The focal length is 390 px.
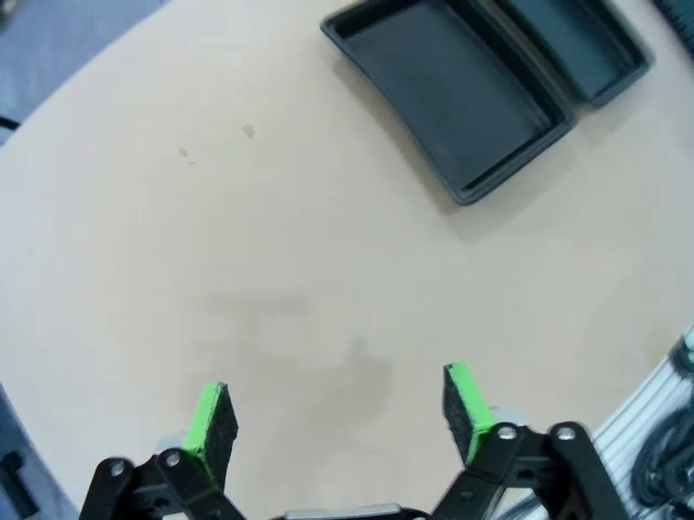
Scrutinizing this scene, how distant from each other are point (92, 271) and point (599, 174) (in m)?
0.465

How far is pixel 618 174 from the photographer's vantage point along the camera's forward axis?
1.008 feet

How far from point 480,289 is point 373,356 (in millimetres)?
100

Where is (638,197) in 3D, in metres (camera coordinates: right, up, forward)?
(0.288, 0.066, 0.307)

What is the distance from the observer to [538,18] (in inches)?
12.17

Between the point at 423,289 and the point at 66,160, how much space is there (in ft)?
1.133

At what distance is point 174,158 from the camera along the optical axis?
0.980 ft

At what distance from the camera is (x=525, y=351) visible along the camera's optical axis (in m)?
0.299

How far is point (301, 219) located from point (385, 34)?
0.183 meters

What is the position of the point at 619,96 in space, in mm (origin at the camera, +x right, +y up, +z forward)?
(286, 175, 311)

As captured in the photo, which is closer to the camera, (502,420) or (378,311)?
(502,420)

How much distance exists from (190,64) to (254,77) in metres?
0.066

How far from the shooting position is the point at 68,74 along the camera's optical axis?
1.181 meters

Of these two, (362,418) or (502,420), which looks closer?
(502,420)

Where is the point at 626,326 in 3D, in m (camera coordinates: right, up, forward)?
(0.266, -0.058, 0.302)

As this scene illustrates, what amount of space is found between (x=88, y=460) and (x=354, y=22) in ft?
1.512

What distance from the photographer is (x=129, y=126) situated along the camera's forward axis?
11.80 inches

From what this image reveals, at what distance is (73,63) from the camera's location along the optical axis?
3.883ft

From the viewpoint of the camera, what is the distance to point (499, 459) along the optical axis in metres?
0.083

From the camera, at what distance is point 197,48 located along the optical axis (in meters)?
0.305
